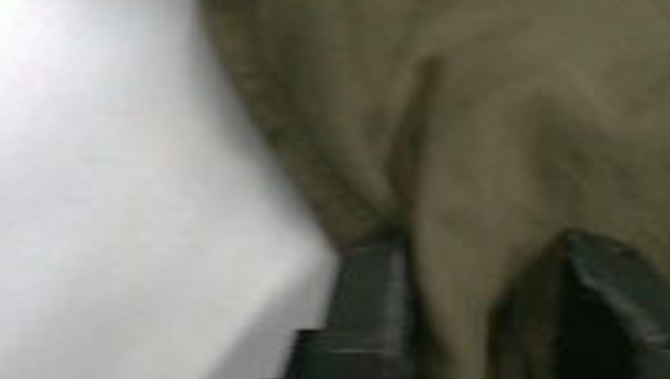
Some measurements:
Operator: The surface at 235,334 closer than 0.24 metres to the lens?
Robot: yes
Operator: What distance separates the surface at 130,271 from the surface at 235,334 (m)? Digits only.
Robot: 0.019
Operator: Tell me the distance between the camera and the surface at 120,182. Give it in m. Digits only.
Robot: 0.122
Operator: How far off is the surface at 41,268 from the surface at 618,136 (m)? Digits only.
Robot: 0.088
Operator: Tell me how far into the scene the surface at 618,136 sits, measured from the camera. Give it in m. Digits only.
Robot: 0.098
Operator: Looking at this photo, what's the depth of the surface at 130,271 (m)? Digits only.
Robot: 0.115
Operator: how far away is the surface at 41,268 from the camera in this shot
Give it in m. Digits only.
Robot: 0.114
